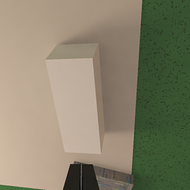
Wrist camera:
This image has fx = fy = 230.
The forward distance from the fingertips along the gripper's pointing direction to the block is 15.8 cm.
In the gripper's frame, the tray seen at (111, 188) sits relative to its pointing line, up or down, at 20.9 cm down.
For a straight-on approach to the block, shift the end effector 0.5 cm left and 2.2 cm up.
Projected onto the approach axis, the distance from the fingertips to the tray comes to 27.5 cm.
